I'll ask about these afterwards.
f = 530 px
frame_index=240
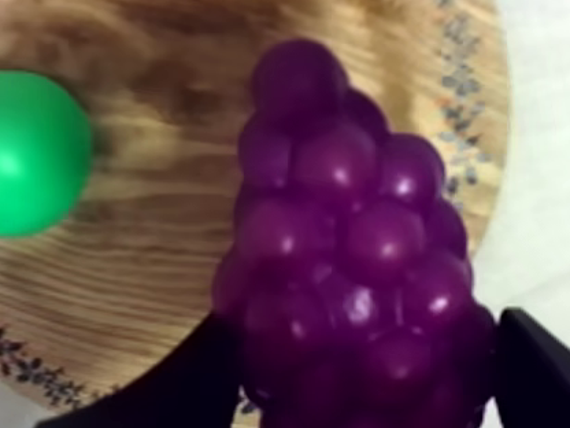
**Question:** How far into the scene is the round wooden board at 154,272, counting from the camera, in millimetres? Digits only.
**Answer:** 253

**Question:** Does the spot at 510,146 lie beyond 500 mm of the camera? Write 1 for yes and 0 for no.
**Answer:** 0

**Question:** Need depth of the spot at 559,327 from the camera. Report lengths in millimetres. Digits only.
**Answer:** 283

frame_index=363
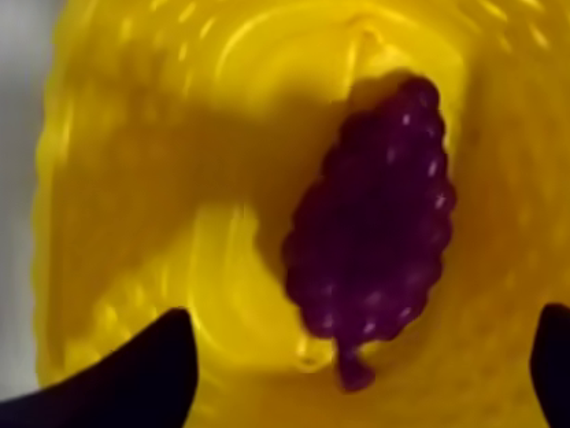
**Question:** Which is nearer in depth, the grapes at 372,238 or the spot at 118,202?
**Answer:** spot at 118,202

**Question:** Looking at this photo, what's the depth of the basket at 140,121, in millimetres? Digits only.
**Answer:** 194

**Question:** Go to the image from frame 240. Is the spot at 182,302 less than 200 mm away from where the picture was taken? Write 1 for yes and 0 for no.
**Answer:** 0

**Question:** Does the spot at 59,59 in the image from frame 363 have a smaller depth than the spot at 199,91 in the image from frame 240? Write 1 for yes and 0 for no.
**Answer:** 1

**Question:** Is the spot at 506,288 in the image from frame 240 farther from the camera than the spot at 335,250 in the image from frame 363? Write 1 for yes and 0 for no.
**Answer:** 1

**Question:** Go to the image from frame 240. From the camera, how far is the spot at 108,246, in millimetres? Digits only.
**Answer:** 248

